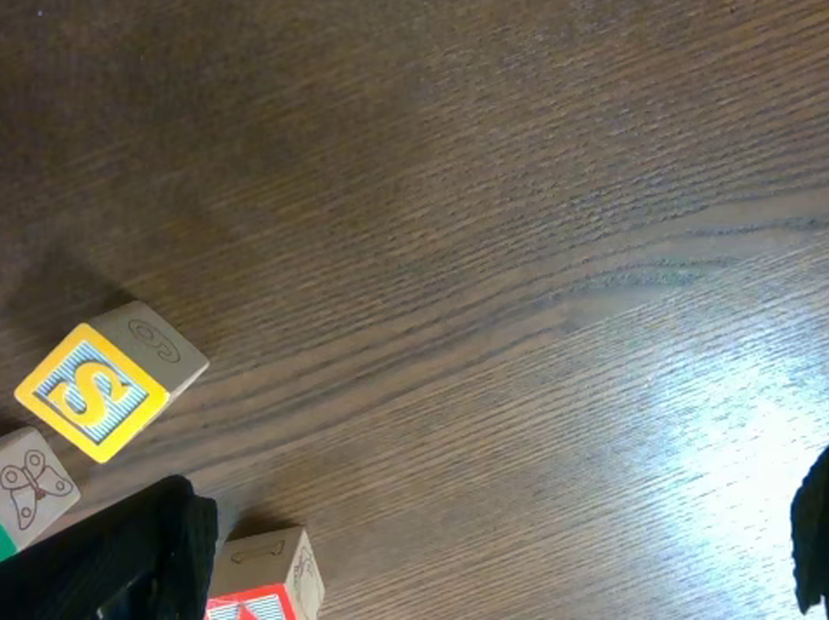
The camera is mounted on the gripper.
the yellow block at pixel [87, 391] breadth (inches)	1.2
